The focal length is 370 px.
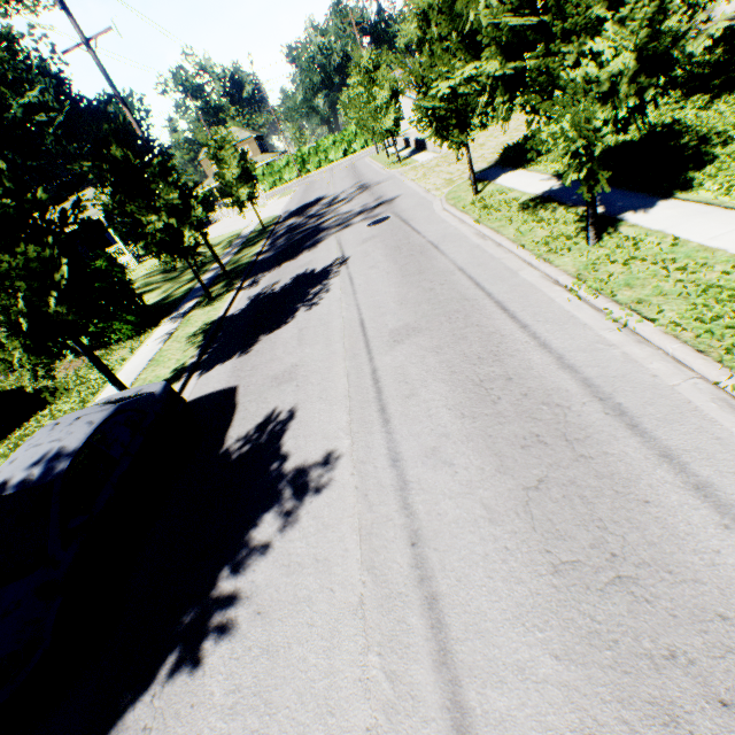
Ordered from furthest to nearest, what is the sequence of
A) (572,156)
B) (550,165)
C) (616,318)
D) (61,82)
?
(61,82) → (550,165) → (572,156) → (616,318)

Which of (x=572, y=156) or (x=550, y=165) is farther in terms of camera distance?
(x=550, y=165)

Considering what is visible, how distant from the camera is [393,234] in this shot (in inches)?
535

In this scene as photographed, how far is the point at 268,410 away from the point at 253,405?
522 mm

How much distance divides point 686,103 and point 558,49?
395 inches

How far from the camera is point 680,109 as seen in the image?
11.3m

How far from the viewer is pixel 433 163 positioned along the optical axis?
22.6m

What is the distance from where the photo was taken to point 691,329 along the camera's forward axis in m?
4.77

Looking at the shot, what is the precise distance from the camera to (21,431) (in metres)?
10.7

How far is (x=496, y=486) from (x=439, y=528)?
80cm

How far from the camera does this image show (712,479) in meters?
3.42

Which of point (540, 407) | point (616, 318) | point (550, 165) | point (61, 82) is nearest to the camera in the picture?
point (540, 407)

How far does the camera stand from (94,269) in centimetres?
1362

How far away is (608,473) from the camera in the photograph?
3.80 m

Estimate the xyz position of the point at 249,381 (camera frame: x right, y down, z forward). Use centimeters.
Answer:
(-267, 33, 832)

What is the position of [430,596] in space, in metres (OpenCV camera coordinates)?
(0.59, 2.17, 3.47)

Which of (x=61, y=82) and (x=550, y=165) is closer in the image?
(x=550, y=165)

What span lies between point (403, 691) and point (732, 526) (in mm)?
3059

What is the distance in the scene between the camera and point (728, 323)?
463 cm

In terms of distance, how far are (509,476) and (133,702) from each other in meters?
4.51

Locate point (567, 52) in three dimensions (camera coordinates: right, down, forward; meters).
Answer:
(3.19, -5.01, 5.84)

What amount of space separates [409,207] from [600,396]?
44.7ft

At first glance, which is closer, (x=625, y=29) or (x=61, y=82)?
(x=625, y=29)
